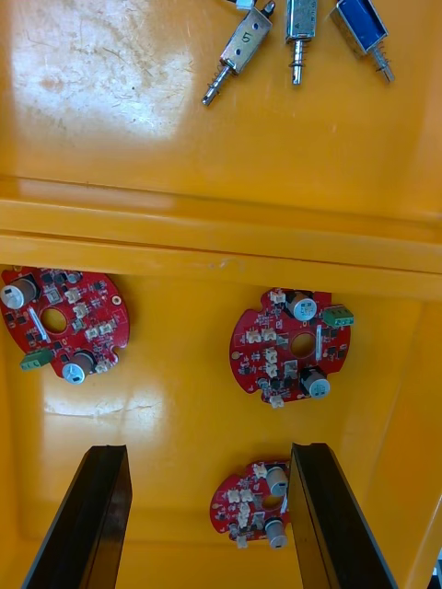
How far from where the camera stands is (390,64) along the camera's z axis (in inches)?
8.32

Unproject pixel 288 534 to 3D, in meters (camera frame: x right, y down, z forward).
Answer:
(0.069, 0.226, 0.325)

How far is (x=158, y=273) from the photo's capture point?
0.18m

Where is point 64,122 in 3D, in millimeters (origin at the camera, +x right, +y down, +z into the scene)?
(-89, -98, 216)

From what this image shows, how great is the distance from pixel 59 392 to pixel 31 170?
0.16m

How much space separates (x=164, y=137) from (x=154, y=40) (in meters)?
0.05

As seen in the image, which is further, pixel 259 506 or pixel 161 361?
pixel 259 506

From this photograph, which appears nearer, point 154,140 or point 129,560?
point 154,140

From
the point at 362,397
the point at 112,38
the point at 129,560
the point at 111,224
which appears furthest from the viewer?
the point at 129,560

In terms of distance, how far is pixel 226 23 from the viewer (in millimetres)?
202

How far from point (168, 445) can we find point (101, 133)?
0.23m

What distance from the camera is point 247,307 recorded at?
254 millimetres

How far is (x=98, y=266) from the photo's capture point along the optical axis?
17.8 cm

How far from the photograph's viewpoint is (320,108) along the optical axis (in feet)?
0.71

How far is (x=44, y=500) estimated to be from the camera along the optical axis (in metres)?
0.31

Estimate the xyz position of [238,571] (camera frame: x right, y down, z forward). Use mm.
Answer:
(24, 254, 317)

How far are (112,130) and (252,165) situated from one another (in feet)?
0.29

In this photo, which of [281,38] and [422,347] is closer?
[281,38]

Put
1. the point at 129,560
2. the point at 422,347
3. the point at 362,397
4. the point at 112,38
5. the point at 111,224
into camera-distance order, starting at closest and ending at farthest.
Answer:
1. the point at 111,224
2. the point at 112,38
3. the point at 422,347
4. the point at 362,397
5. the point at 129,560

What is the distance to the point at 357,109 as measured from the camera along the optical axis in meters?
0.22

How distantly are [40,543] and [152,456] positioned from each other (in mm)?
139

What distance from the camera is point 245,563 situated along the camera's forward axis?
1.053 feet

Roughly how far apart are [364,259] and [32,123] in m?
0.20
